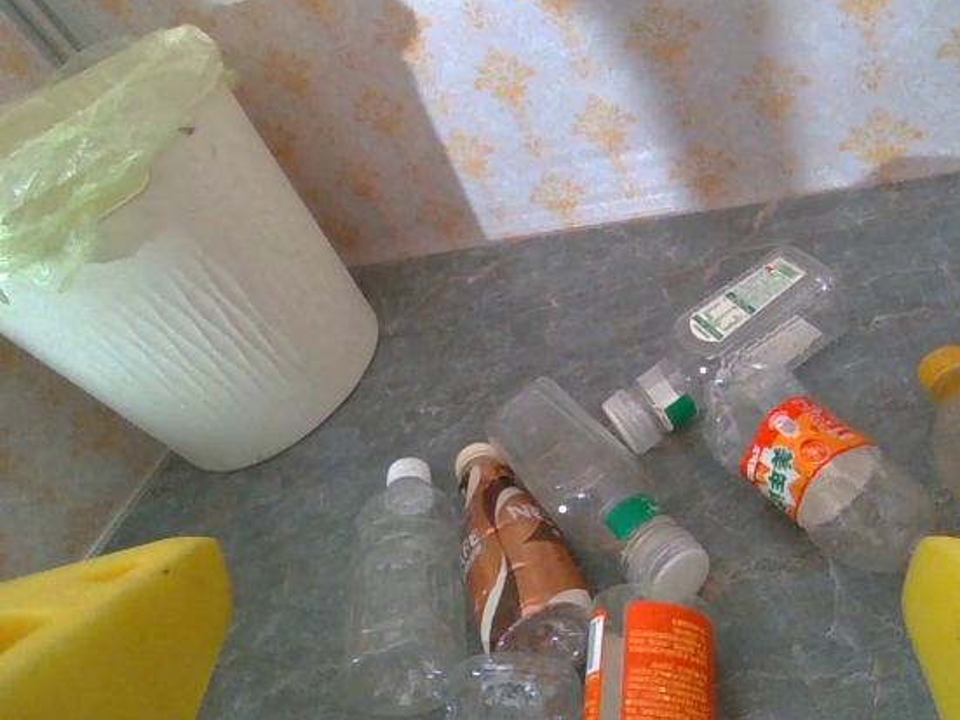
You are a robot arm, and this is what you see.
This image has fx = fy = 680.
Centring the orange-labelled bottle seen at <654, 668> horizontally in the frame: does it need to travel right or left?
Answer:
Left
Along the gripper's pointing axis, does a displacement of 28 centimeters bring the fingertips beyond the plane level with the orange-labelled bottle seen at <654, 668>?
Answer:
Yes
